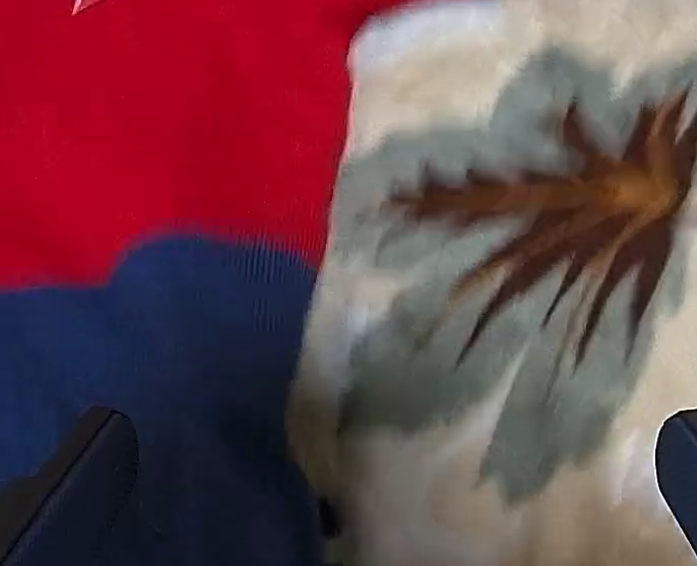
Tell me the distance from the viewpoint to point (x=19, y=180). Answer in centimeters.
Maybe 22.7cm.
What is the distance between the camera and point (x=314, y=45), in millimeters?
226mm or so.
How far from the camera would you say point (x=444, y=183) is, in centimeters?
Close to 18.7cm.
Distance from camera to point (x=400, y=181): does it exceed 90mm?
Yes
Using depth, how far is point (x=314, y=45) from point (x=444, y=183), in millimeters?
Looks like 83mm.
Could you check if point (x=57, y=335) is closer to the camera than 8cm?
No
